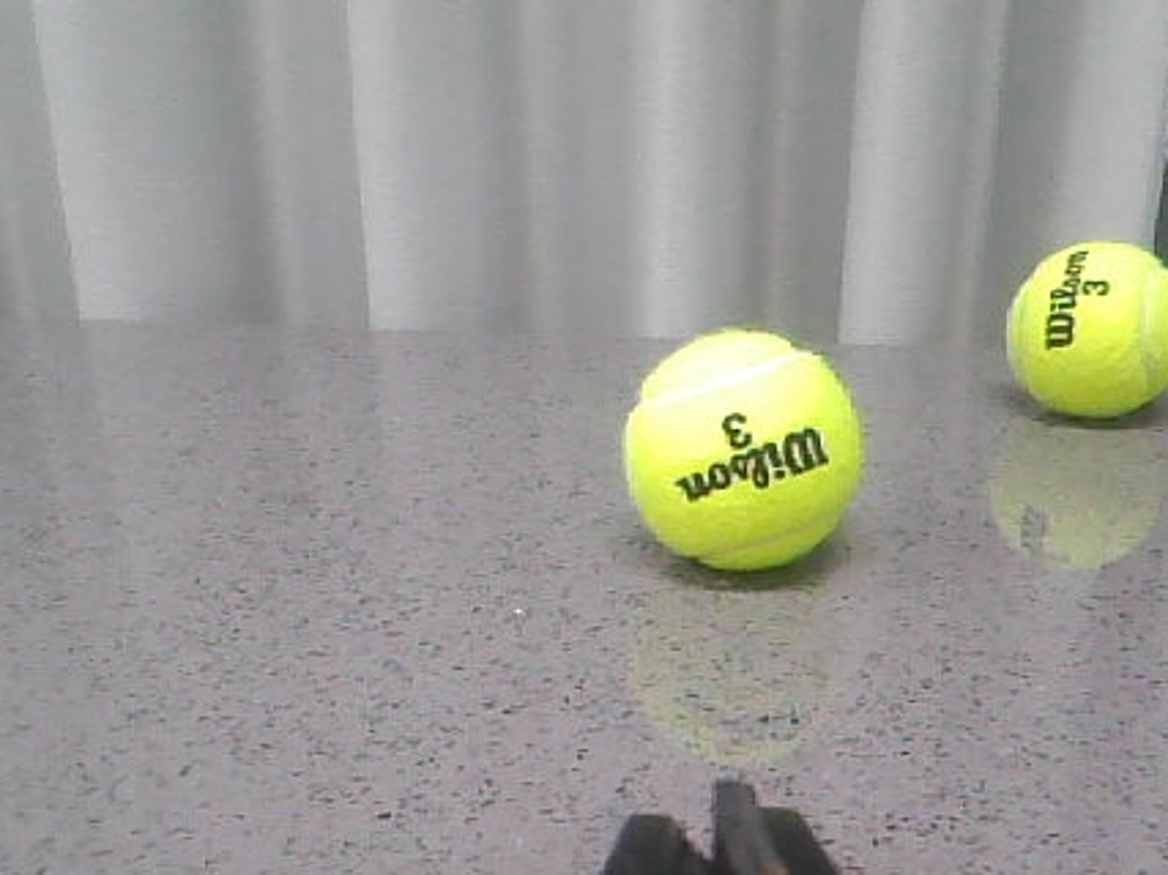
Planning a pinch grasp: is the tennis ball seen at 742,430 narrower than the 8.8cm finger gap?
yes
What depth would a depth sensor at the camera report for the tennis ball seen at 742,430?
35.9cm
